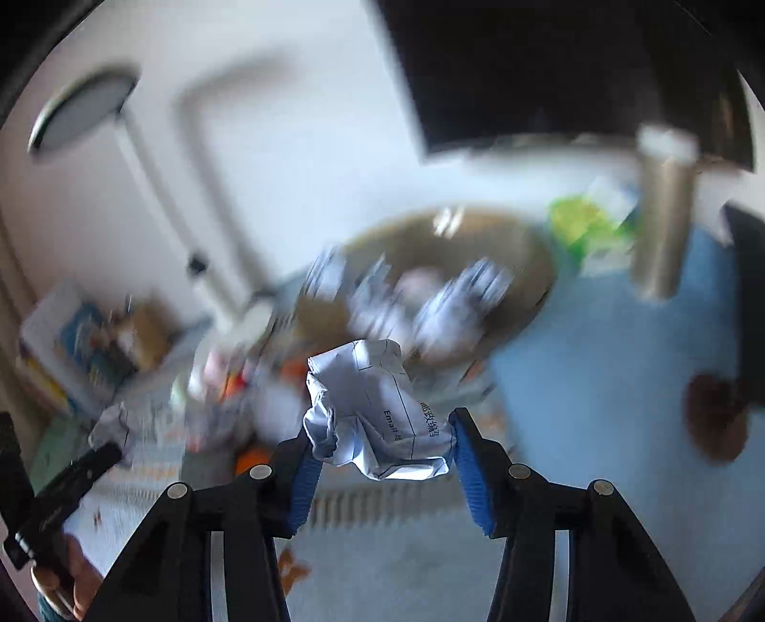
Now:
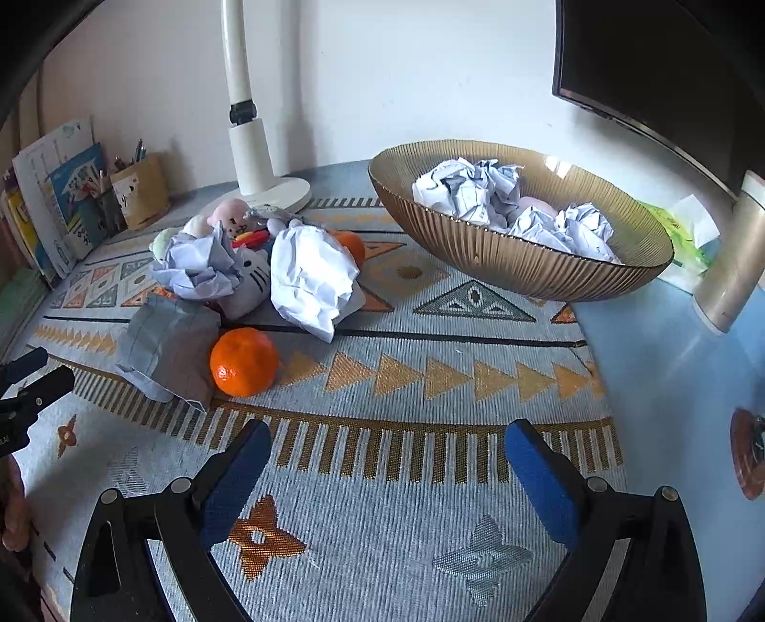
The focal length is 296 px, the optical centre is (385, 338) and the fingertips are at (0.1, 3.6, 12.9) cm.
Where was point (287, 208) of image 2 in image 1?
[257, 342]
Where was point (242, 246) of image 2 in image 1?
[233, 389]
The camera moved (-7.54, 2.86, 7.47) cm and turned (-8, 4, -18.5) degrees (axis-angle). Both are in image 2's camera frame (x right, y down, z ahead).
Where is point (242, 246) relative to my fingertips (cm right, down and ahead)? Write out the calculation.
Same point in image 1: (233, 389)
Lens distortion: too large to triangulate
Estimated depth ≈ 19.0 cm
Right of the camera ≈ -10.5 cm
Down from the camera ≈ -6.7 cm
Offset = (right, down, depth) − fingertips = (-10.5, -6.7, 19.0) − (0.1, 3.6, 12.9) = (-10.6, -10.3, 6.1) cm
Between the fingers? no
